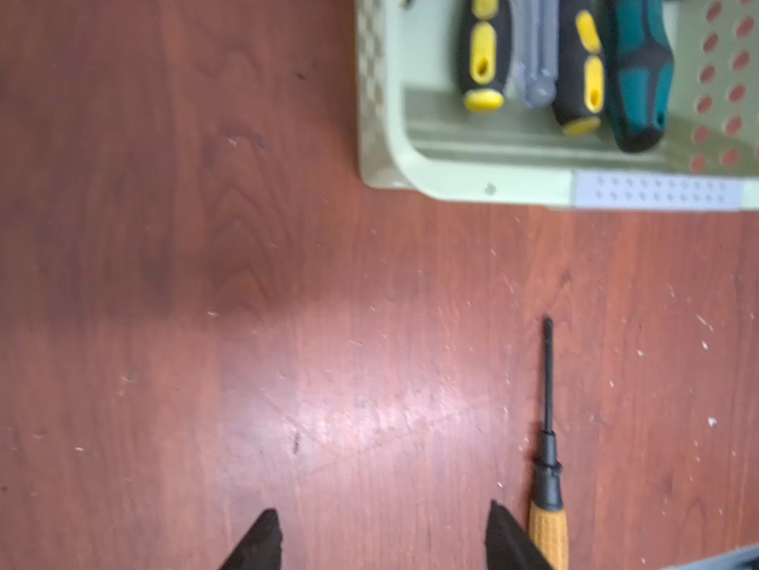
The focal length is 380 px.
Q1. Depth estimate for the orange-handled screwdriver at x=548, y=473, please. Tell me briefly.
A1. That's 227 mm.

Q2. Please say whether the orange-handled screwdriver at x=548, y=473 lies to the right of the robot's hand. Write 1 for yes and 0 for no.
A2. 1

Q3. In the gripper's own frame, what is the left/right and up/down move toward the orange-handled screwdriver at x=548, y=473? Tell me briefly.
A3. It's 94 mm to the right and 102 mm down.

